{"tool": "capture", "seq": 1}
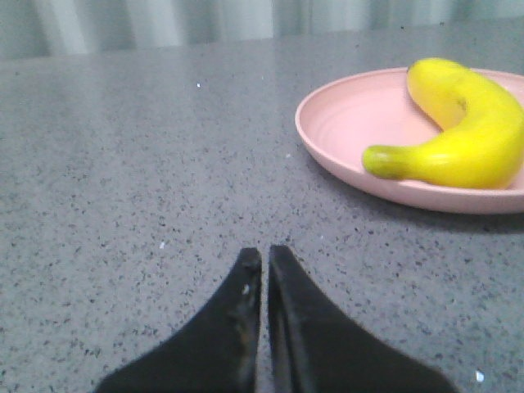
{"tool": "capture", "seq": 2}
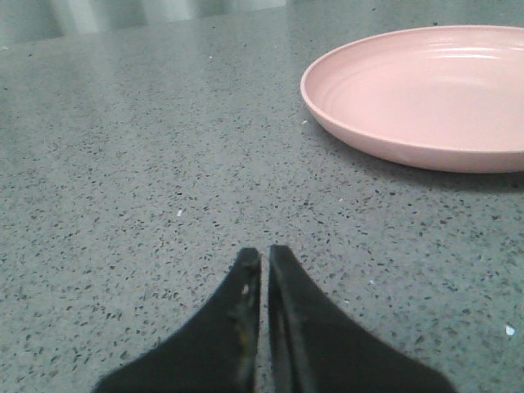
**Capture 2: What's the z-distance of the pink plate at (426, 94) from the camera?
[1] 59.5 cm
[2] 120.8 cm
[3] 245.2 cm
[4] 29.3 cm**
4

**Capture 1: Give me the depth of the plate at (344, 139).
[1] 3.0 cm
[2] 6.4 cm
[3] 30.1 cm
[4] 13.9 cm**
3

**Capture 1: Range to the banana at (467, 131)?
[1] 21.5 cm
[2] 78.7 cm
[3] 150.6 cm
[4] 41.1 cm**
1

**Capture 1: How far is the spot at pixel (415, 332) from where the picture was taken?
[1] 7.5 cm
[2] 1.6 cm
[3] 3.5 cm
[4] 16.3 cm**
4

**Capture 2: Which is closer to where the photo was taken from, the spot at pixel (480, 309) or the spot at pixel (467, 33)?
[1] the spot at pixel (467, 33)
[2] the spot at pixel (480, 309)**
2

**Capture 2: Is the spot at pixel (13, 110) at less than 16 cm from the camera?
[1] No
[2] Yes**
1

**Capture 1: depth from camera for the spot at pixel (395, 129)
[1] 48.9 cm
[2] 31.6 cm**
2

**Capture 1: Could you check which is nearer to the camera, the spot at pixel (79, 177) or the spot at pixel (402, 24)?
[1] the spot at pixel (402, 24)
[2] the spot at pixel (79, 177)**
2

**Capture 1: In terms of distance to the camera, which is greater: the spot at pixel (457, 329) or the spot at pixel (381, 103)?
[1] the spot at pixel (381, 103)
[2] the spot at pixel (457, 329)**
1

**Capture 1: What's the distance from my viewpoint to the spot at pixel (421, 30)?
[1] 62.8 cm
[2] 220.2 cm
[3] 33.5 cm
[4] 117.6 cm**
1

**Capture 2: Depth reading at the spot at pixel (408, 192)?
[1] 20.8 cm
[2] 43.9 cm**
1

